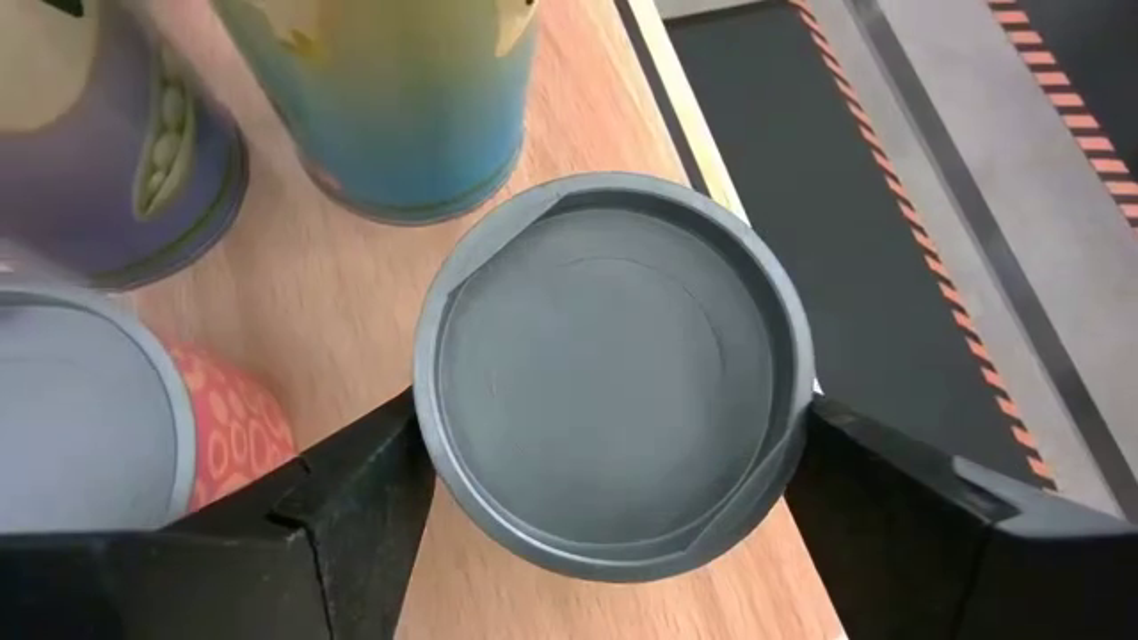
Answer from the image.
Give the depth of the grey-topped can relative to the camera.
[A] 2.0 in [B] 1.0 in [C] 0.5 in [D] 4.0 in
[D]

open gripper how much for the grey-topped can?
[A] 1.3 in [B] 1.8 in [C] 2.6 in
[C]

